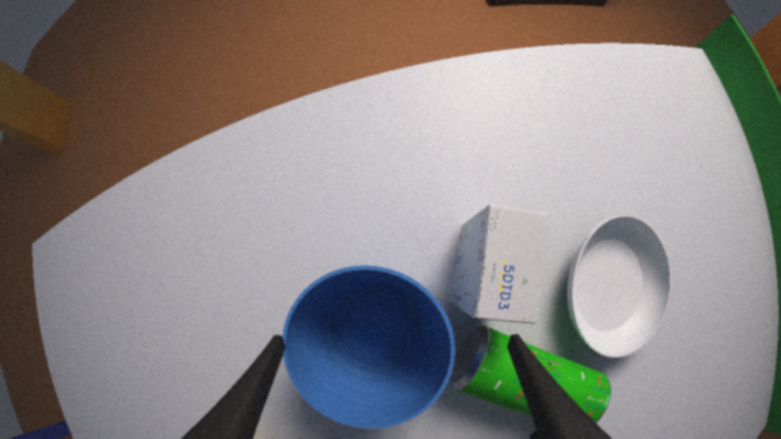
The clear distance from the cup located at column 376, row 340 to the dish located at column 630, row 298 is 4.3 inches.
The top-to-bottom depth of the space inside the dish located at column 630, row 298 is 1.0 inches.
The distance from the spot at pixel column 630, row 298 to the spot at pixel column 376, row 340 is 9.7 inches.
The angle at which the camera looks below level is 81°.
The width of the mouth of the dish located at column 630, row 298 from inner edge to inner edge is 4.8 inches.
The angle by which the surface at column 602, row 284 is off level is 0°.
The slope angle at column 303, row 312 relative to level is 87°.
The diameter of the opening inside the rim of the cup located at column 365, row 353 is 3.6 inches.
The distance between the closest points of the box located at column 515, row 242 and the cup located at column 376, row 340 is 0.5 inches.
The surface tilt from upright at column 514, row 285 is 90°.
